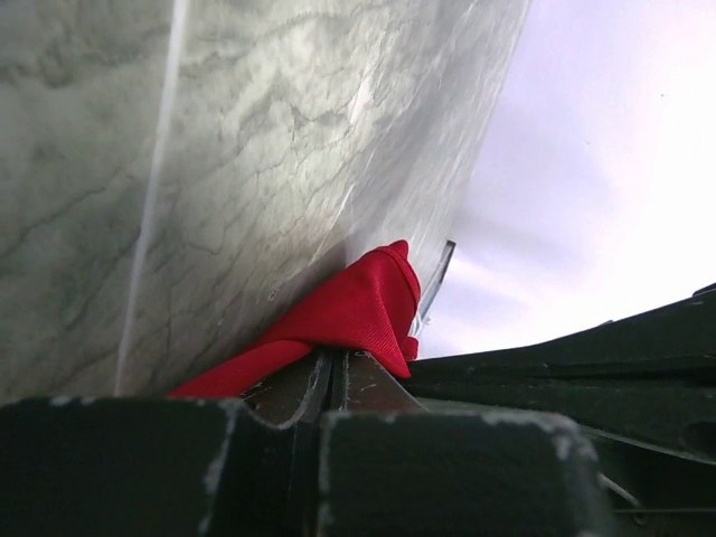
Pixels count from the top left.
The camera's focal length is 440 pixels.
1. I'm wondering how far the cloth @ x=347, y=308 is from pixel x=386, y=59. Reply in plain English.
Going straight from pixel x=386, y=59 to the cloth @ x=347, y=308 covers 71 millimetres.
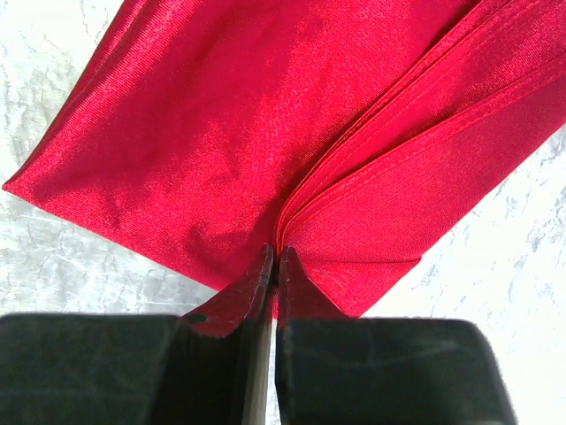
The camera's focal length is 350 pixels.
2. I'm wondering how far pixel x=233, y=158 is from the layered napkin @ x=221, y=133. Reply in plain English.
Going straight from the layered napkin @ x=221, y=133 to pixel x=233, y=158 covers 12 millimetres.
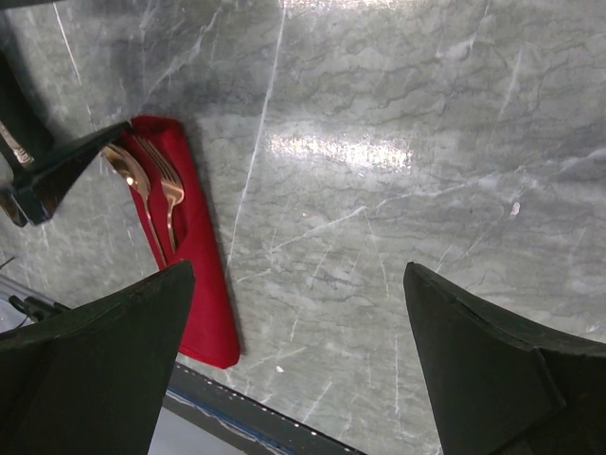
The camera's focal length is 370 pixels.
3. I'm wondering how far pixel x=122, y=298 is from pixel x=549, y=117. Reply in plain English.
Going straight from pixel x=549, y=117 to pixel x=122, y=298 covers 185 millimetres.
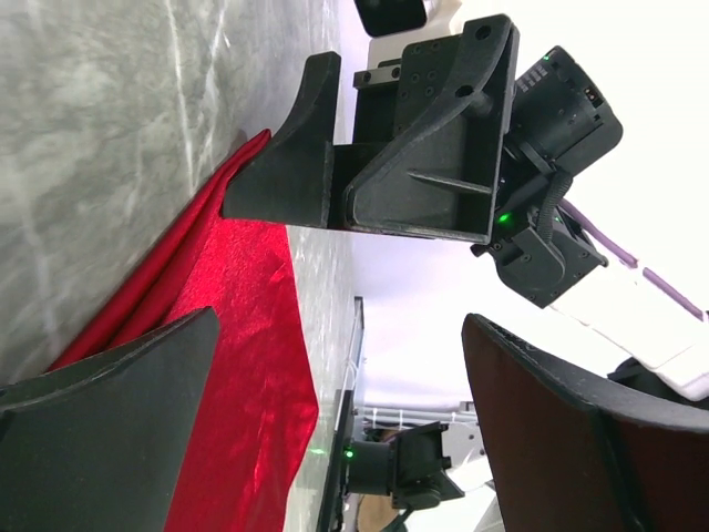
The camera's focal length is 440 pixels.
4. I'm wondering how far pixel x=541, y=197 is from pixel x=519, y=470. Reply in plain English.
Going straight from pixel x=519, y=470 to pixel x=541, y=197 covers 227 millimetres.
